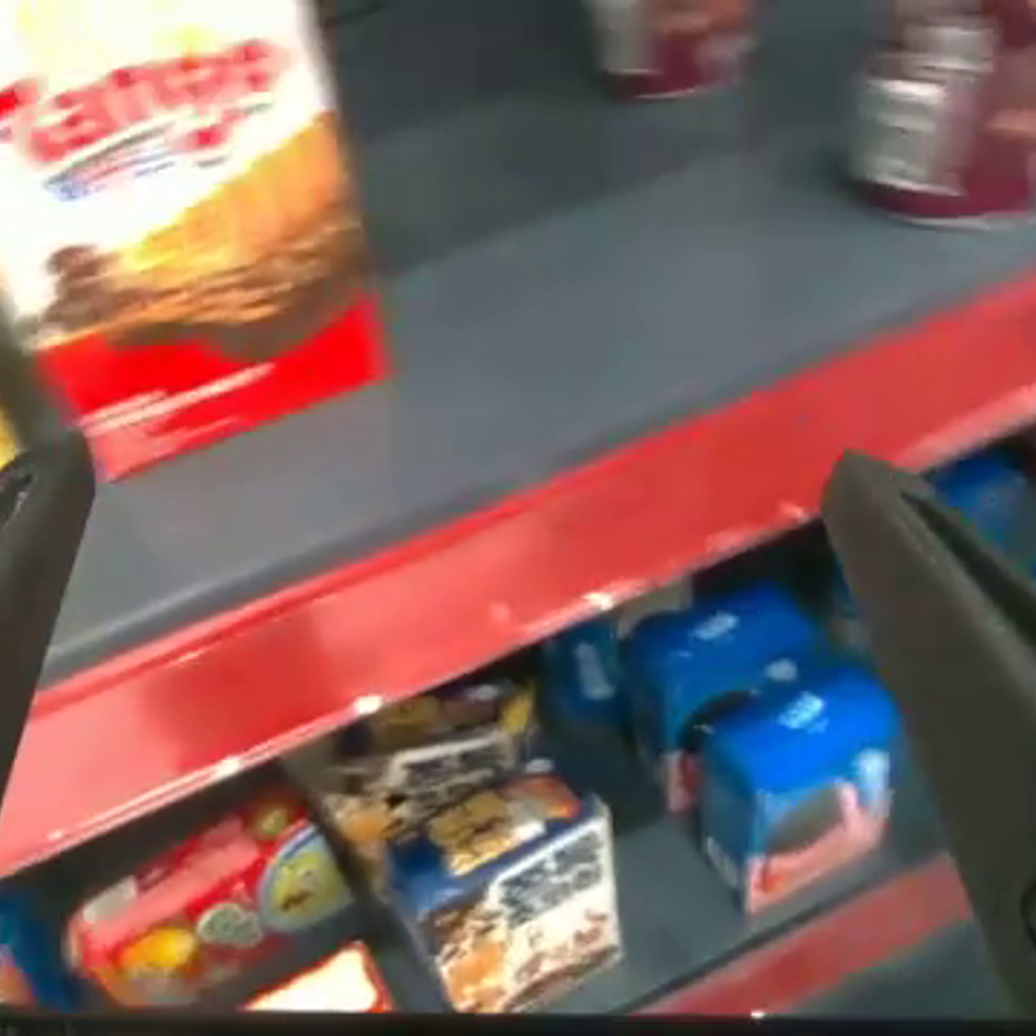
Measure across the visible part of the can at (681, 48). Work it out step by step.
Physical span ≈ 6.8 cm
Endpoints: (600, 48), (749, 48)
Span in pixels = 749 - 600 = 149 px
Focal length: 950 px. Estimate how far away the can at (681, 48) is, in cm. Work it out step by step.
Depth = focal length * physical span / span in pixels = 950 * 6.8 / 149 = 43.4 cm
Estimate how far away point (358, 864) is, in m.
0.597
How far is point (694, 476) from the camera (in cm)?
27.0
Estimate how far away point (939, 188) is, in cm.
30.1
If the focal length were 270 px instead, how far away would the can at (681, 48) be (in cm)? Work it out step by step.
Depth = focal length * physical span / span in pixels = 270 * 6.8 / 149 = 12.3 cm
